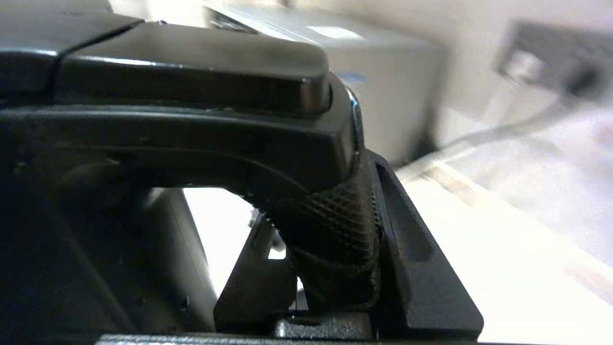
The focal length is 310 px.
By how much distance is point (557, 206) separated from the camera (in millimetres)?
559

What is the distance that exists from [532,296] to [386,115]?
388 millimetres

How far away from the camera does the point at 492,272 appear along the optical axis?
53.1cm

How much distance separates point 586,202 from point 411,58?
1.263 feet

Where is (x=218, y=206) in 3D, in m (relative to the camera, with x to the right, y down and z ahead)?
(-0.169, 0.060, 0.580)

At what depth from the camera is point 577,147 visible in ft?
1.654

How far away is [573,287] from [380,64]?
500mm

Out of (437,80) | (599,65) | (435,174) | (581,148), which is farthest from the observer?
(435,174)

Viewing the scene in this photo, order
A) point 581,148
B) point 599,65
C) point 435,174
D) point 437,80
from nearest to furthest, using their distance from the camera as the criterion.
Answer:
point 599,65
point 581,148
point 437,80
point 435,174

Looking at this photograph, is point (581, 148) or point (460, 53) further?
point (460, 53)

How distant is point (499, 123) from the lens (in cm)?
59.9

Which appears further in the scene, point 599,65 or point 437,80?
point 437,80

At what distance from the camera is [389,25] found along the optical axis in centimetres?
74.8

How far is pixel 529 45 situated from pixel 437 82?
6.09 inches

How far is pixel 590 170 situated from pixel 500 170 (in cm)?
14.4

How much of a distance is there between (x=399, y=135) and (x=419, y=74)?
0.132 m

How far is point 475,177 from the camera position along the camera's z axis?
0.679 m

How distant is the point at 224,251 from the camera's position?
0.497 metres

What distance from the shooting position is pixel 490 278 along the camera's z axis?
51.8 centimetres

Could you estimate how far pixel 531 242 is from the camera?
0.590 metres

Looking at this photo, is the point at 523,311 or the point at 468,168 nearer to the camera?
the point at 523,311

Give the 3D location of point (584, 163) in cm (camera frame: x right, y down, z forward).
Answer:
(45.2, -1.7, 50.1)

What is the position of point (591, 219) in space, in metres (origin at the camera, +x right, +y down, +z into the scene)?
(0.481, 0.078, 0.521)
